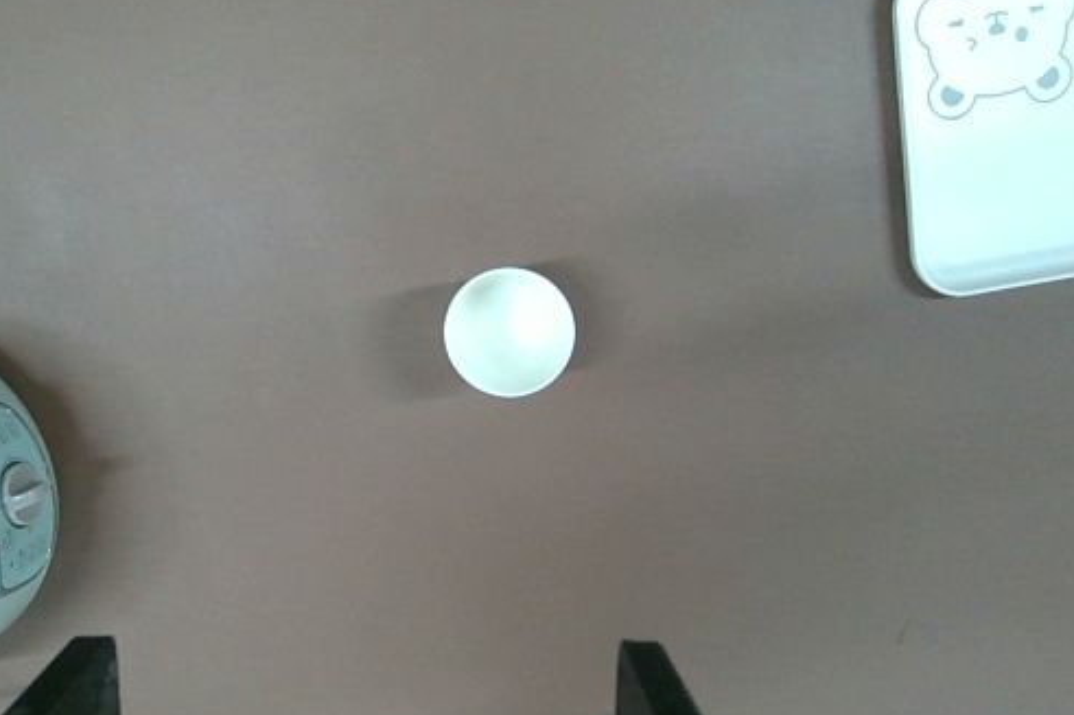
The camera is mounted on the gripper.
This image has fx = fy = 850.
Input: Which side of the image would the small off-white round handleless cup move toward on its way to the tray at x=1005, y=44, the left or the right?
Output: right
Input: Is the small off-white round handleless cup less broad than 1in?
Output: Nope
Input: Image question: is the tray at x=1005, y=44 up or down from the small off-white round handleless cup?
Output: up
